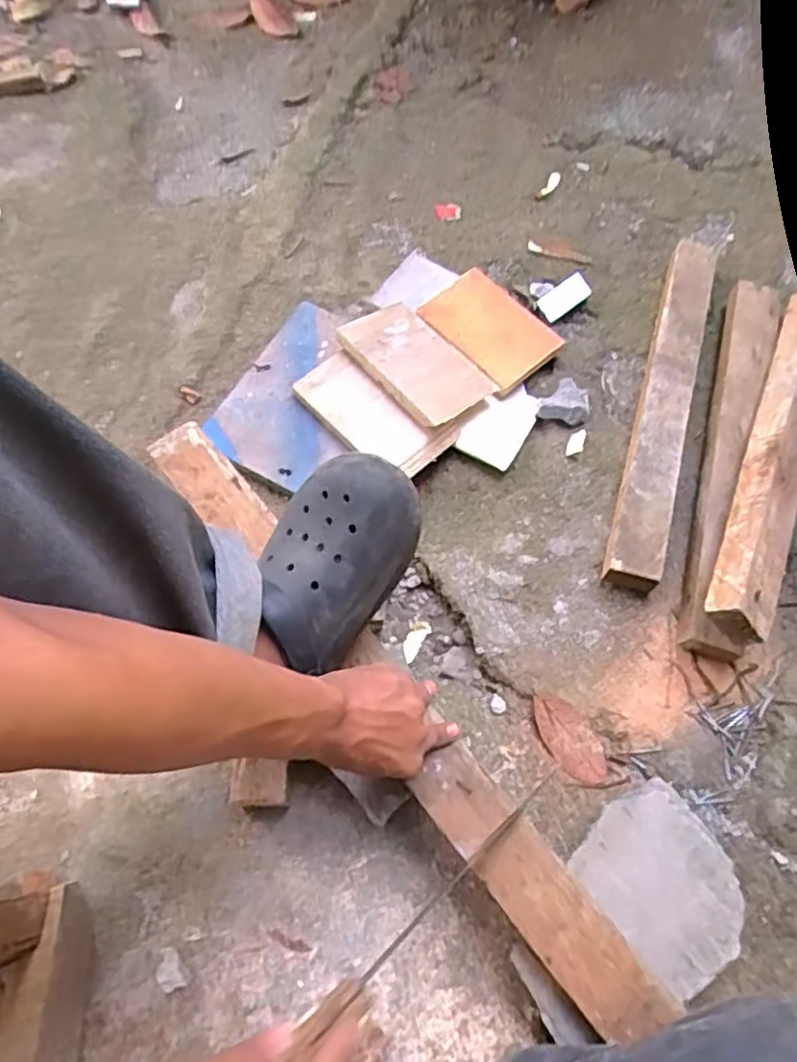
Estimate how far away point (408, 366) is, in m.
0.82
